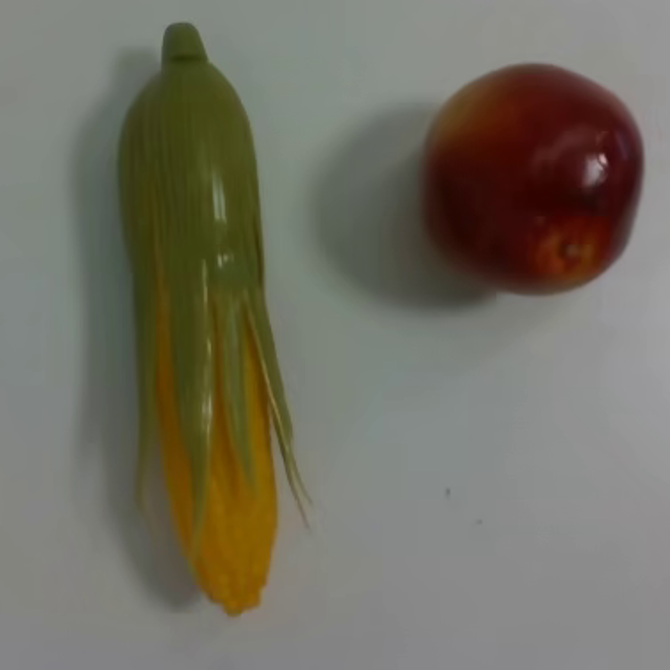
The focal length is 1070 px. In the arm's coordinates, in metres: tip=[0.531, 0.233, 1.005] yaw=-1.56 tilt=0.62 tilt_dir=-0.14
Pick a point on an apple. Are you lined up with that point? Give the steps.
Apple: at (536, 148)
Spot straight below the gripper: (214, 487)
Error right in the image ≈ 0.097 m
Error up in the image ≈ 0.103 m
Image right, in the arm's axes = (cos(yaw), sin(yaw)) = (cos(-1.56), sin(-1.56)) = (0.011, -1.000)
Image up, in the arm's axes = (-sin(yaw), cos(yaw)) = (1.000, 0.011)
Move = error right * image right + error up * image up = 0.097 * (0.011, -1.000) + 0.103 * (1.000, 0.011) = (0.104, -0.096) m
Target = tip + move = (0.531, 0.233) + (0.104, -0.096) = (0.635, 0.137) m
Distance to move = sqrt(0.104^2 + (-0.096)^2) = 0.142 m
Lined up (within 0.02 m)? 0.142 >= 0.02, so no
